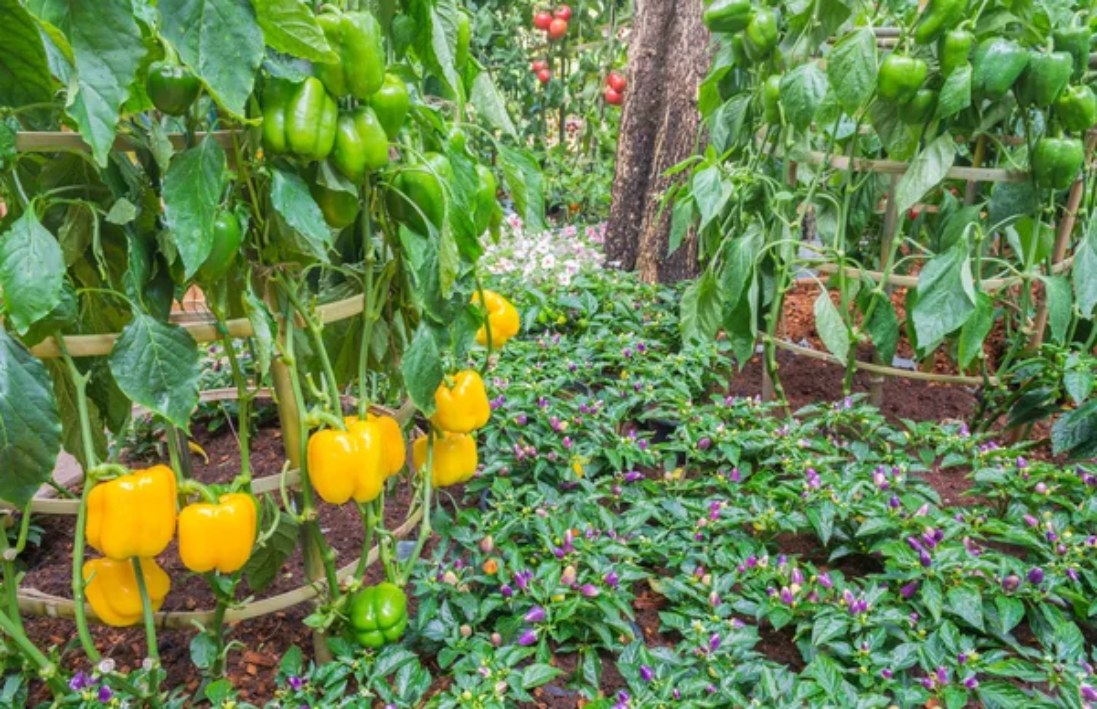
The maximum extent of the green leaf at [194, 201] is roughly 13.0 centimetres.
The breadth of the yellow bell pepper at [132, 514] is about 9.0 centimetres.
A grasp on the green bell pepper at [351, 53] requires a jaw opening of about 7.1 centimetres.
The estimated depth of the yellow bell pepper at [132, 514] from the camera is 112.3 centimetres.
